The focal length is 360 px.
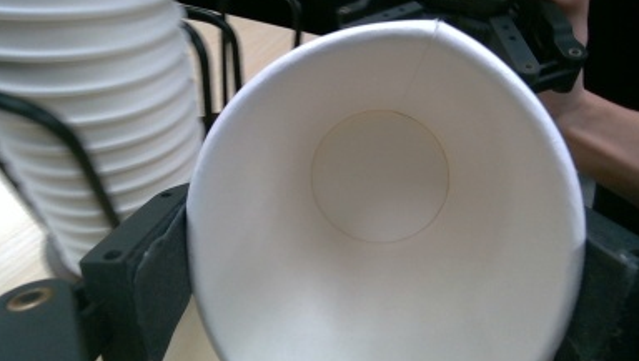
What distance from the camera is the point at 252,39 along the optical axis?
52.0 centimetres

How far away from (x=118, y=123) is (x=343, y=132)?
3.76 inches

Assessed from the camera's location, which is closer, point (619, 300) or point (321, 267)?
point (619, 300)

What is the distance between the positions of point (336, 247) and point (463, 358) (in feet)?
0.142

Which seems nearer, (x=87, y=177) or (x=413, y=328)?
(x=413, y=328)

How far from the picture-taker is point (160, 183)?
17.2cm

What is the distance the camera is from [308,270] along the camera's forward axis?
0.318 ft

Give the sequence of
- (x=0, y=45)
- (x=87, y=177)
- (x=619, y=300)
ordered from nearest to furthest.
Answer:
(x=619, y=300) → (x=0, y=45) → (x=87, y=177)

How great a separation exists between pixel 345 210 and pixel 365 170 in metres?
0.015

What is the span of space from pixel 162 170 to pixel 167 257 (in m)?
0.112

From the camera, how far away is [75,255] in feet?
0.618

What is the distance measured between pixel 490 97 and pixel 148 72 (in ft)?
0.408

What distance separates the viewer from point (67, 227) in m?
0.172

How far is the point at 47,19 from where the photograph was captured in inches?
4.24

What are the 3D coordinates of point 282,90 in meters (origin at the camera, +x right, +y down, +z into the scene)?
(-0.007, -0.017, 0.069)

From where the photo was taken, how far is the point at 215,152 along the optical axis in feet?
0.225

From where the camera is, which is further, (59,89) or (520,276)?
(59,89)

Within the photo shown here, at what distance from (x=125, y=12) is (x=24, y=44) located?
0.032m

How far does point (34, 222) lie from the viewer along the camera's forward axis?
235mm

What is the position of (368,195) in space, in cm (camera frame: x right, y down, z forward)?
(1.5, 0.4, 10.7)

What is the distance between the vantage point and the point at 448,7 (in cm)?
20.1

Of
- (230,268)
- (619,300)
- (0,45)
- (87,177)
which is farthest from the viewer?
(87,177)

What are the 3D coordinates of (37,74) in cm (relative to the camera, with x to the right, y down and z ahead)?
(-9.3, -3.5, 11.8)
